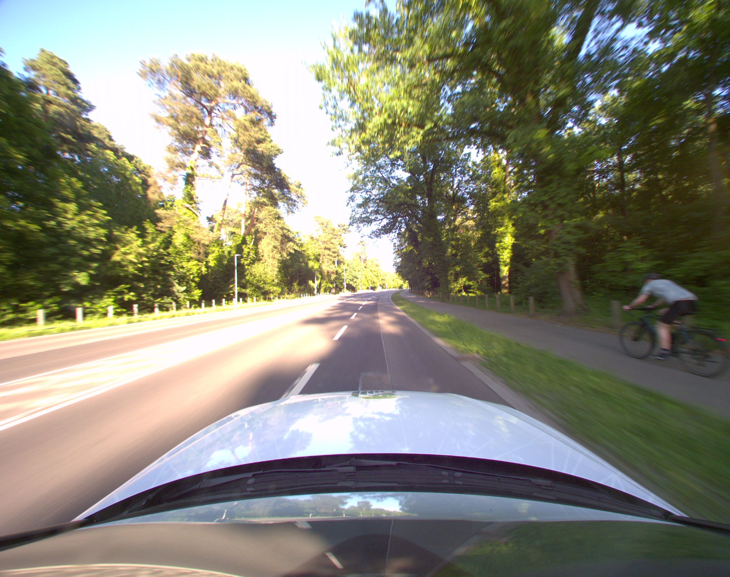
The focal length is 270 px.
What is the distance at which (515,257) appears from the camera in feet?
95.6

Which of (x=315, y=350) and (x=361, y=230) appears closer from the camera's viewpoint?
(x=315, y=350)

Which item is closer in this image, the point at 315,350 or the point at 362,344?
the point at 315,350

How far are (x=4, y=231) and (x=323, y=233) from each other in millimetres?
49727

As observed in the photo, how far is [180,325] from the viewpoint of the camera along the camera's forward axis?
1242 centimetres

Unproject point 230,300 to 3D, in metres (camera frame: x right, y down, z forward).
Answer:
(-16.80, 1.59, 32.79)

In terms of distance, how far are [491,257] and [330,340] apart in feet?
88.9

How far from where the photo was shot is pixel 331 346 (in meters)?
7.22

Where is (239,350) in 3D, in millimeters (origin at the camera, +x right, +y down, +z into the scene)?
(-3251, 1567, 6803)

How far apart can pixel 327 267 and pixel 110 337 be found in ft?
164

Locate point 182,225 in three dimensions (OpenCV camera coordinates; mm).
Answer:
(-13739, -4442, 19974)

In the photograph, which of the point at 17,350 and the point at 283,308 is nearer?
the point at 17,350

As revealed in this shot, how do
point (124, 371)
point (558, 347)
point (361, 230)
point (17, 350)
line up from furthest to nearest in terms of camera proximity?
point (361, 230), point (17, 350), point (558, 347), point (124, 371)

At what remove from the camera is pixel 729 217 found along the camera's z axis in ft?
44.0

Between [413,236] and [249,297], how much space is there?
87.8 ft

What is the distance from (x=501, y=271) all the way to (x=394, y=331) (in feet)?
58.5

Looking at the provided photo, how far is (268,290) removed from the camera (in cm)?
3738

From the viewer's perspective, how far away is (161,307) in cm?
1992

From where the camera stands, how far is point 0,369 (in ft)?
18.0

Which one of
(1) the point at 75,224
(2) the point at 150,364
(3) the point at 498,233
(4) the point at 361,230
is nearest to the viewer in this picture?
(2) the point at 150,364

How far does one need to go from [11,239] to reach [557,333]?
22.3 metres

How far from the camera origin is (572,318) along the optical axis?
381 inches

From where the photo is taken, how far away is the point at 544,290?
1452 centimetres
